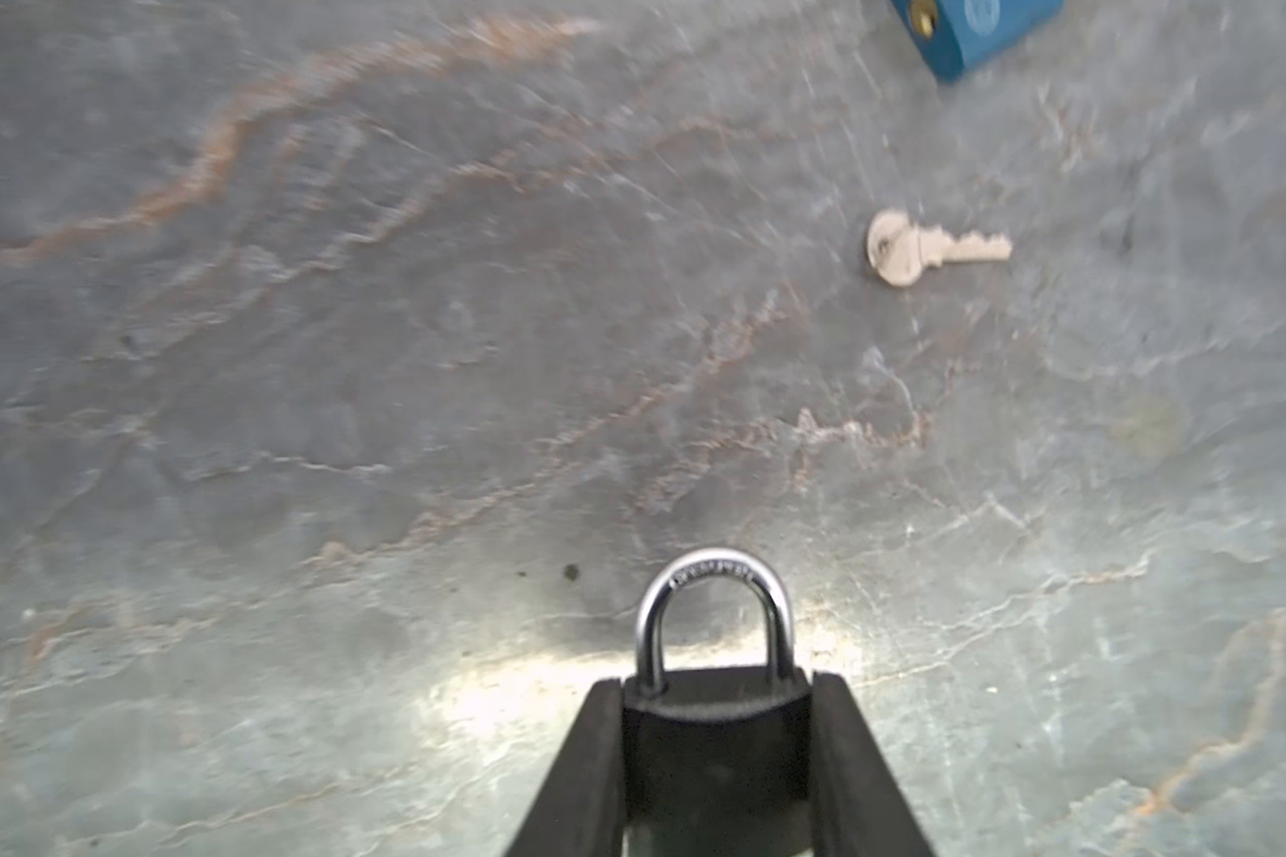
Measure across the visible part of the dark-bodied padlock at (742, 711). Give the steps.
True span ~ 2.9 cm
Opposite edges: (623, 711), (809, 711)
Apparent span = 809 - 623 = 186 px
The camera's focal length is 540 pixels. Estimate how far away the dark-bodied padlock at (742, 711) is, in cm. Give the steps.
Distance = focal length * true span / apparent span = 540 * 2.9 / 186 = 8.4 cm
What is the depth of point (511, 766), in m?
0.143
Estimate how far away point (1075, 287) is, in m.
0.159
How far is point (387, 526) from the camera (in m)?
0.139
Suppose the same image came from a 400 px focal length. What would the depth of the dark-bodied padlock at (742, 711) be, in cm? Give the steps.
Distance = focal length * true span / apparent span = 400 * 2.9 / 186 = 6.2 cm
